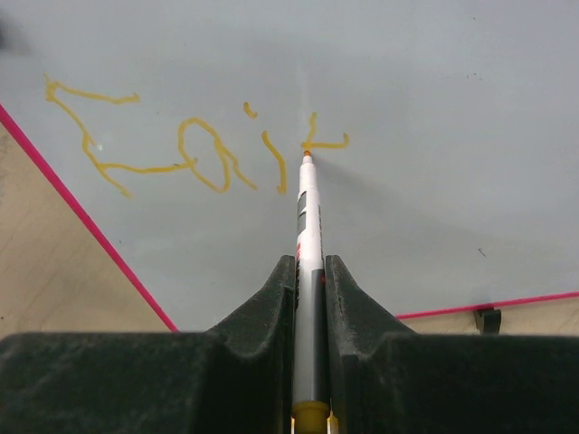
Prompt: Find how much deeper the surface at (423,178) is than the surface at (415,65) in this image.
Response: around 0.042 metres

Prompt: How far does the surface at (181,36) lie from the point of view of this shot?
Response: around 0.161 metres

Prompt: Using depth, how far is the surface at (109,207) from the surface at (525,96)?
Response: around 0.222 metres

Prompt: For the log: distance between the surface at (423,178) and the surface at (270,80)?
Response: around 0.095 metres

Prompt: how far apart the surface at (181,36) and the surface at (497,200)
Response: around 0.183 metres

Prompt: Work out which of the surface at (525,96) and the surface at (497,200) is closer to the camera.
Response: the surface at (525,96)

